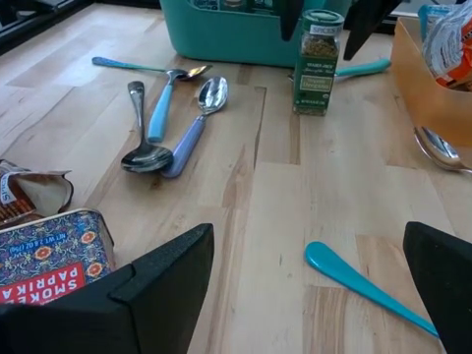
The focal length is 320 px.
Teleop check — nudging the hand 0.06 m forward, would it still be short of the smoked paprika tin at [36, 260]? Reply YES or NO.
NO

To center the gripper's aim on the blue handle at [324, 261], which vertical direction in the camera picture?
down

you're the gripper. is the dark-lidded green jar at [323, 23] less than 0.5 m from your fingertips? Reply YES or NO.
YES

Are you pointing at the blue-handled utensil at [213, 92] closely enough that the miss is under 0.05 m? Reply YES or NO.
NO

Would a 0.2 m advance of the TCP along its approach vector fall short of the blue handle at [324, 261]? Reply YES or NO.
NO

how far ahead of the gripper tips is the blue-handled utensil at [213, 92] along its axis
~0.291 m

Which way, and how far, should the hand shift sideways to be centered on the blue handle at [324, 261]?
0.022 m right

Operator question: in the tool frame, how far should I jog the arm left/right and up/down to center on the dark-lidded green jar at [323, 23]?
0.030 m right and 0.095 m up

